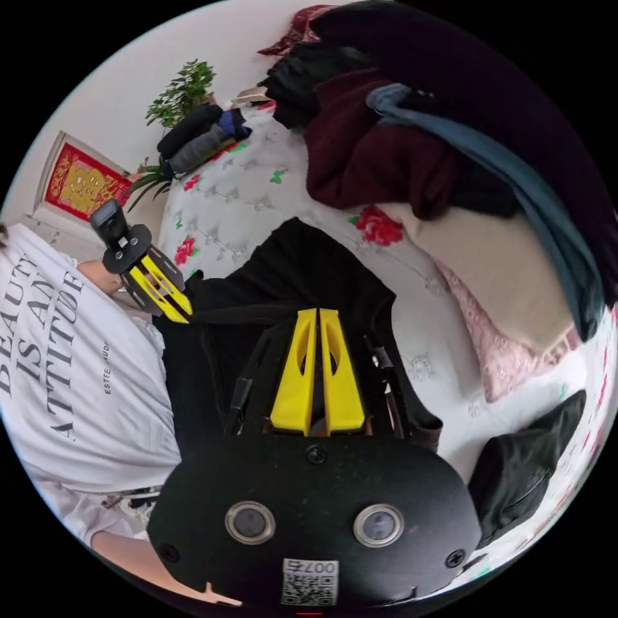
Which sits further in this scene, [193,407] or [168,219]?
[168,219]

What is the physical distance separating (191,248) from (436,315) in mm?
532

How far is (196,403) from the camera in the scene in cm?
27.4

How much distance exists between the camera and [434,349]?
0.212 metres

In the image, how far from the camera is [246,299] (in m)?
0.272

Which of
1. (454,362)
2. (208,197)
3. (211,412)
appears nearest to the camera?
(454,362)

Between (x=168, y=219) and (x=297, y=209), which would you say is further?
(x=168, y=219)

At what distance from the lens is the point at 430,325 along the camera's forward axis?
219 mm

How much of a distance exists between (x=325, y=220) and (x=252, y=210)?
171mm

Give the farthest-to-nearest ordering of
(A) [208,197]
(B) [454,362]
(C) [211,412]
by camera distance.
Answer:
(A) [208,197], (C) [211,412], (B) [454,362]

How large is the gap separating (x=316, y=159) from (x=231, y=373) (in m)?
0.405

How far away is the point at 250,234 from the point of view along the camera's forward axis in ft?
1.077

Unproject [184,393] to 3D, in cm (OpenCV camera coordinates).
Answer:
(-24.8, 15.3, 28.5)

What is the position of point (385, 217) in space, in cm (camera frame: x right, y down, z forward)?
(12.6, -16.2, 25.8)

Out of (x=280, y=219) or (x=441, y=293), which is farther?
(x=280, y=219)

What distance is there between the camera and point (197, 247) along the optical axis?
372mm

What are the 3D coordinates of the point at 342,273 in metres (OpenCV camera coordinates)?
(0.045, -0.059, 0.242)

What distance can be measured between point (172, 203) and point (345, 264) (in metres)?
0.698

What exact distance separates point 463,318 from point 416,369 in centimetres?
10.5

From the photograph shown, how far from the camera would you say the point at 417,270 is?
23.6 centimetres

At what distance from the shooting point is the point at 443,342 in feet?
0.687

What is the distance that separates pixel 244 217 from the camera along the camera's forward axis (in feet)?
1.129

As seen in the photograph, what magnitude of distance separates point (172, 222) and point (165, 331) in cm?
38.5
